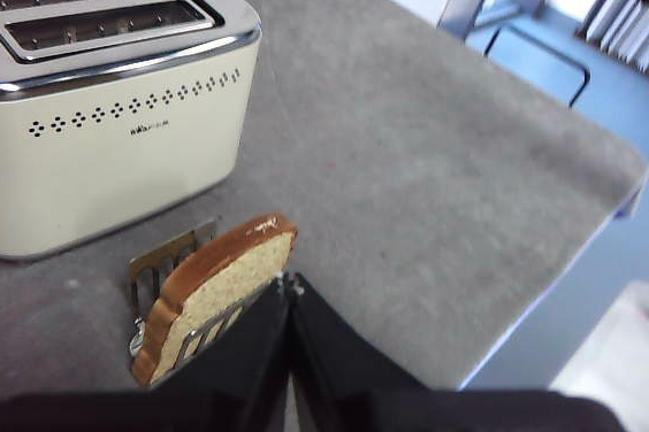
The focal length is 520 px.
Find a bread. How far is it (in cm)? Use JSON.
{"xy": [243, 259], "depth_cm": 31.0}
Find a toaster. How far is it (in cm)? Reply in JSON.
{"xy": [82, 87], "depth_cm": 33.5}
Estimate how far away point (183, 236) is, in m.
0.408
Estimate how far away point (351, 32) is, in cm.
87.3
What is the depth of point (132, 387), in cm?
37.7
